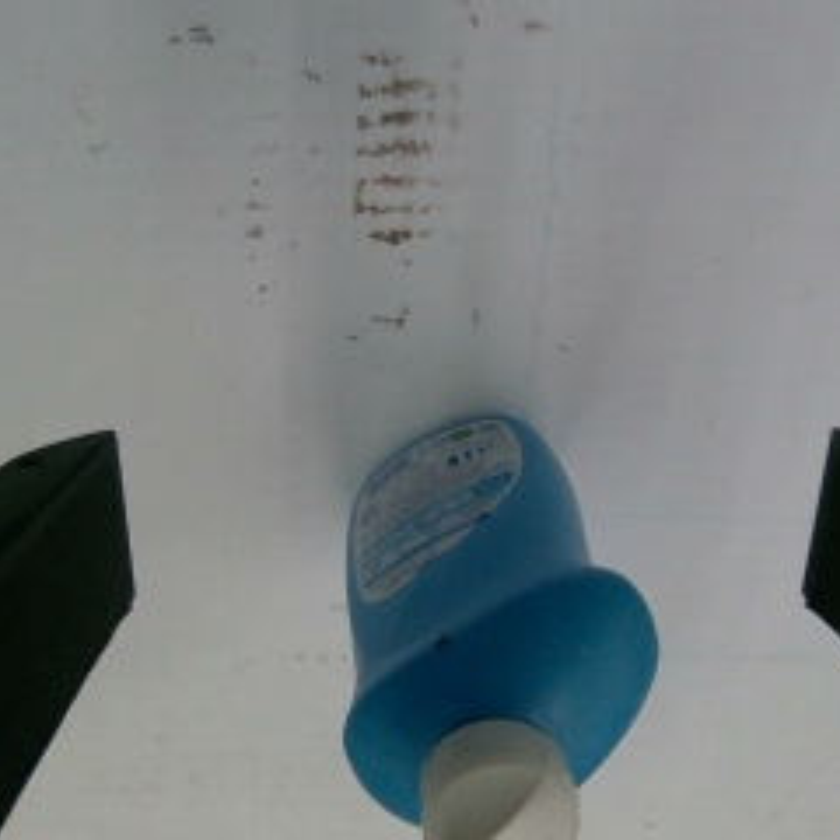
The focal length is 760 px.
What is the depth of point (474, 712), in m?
0.168
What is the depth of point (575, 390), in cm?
32.6
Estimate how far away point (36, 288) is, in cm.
31.0
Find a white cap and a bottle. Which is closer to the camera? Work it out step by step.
White cap: at (498, 792), depth ≈ 15.0 cm
Bottle: at (505, 635), depth ≈ 17.6 cm
Depths: 15.0 < 17.6
Closer to the camera: white cap
